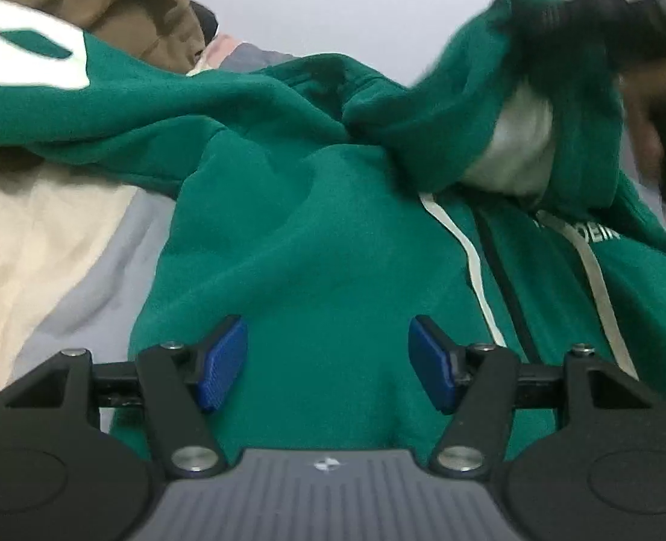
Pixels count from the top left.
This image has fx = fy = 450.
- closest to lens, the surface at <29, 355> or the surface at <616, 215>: the surface at <29, 355>
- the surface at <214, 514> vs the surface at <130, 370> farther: the surface at <130, 370>
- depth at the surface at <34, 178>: 0.240 metres
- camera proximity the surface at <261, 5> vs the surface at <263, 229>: the surface at <263, 229>
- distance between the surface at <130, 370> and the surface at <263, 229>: 0.152 metres
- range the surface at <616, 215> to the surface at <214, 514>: 0.460 metres
